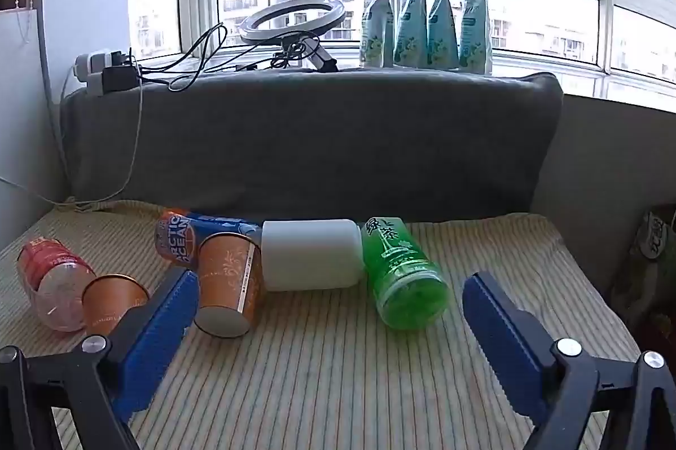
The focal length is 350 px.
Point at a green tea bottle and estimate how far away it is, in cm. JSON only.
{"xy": [411, 295], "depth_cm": 27.6}
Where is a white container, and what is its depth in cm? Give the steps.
Position in the image: (304, 255)
Opposite edges: (261, 256), (362, 253)
Size in the image = sqrt((362 - 261)^2 + (256 - 253)^2) = 101 px
True size ≈ 9.6 cm
Distance = focal length * true size / size in the image = 350 * 9.6 / 101 = 33.3 cm
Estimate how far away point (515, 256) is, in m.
0.366
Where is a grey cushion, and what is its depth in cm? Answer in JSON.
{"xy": [415, 145], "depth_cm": 46.9}
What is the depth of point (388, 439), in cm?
19.3
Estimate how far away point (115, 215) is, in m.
0.491
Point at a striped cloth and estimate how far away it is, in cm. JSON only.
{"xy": [330, 431], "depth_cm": 20.3}
